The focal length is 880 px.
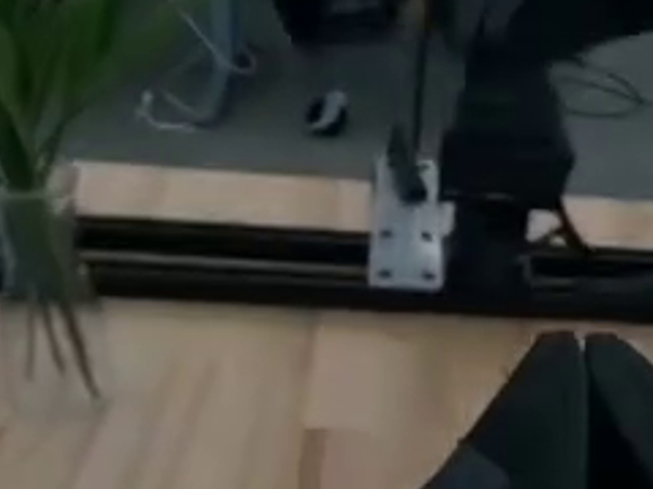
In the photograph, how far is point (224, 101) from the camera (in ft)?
9.517

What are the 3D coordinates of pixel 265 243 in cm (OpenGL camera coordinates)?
(-4.1, 0.1, -66.9)

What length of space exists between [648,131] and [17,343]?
2629mm

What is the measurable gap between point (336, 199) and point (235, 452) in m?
0.289

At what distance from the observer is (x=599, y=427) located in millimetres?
79

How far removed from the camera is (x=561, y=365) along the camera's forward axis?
0.093 meters

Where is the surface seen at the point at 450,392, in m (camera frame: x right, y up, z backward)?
(0.080, -0.094, -0.558)

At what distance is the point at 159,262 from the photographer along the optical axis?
25.65 inches

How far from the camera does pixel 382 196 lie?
714 mm

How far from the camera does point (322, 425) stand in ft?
1.753

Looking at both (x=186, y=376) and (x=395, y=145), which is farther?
(x=395, y=145)

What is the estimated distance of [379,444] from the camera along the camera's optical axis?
52.1cm

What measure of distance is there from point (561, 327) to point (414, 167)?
0.204m

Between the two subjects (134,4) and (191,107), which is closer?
(134,4)

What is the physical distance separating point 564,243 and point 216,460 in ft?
1.025

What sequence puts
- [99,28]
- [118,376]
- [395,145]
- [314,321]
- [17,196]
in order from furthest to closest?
[395,145] > [314,321] > [118,376] > [17,196] > [99,28]

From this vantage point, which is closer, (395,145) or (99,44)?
(99,44)

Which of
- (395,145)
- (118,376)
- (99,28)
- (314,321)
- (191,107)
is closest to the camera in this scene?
(99,28)

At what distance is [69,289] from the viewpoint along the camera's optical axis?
51.8 centimetres

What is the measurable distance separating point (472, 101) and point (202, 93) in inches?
96.15

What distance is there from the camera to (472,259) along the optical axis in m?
0.618

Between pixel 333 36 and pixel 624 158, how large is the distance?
2.527 meters

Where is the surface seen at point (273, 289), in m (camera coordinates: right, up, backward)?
(-0.033, -0.031, -0.631)
